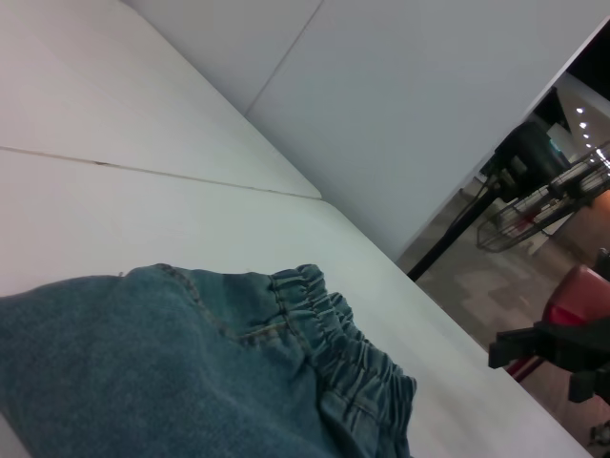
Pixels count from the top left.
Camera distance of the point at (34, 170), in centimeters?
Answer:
About 44.3 cm
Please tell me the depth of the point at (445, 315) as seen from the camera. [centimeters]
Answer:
About 82.4 cm
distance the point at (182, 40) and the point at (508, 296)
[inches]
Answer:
About 131.2 in
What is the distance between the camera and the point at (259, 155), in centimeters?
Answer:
About 88.0 cm
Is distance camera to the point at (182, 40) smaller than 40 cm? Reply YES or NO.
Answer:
NO
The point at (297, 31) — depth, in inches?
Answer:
About 38.5 in
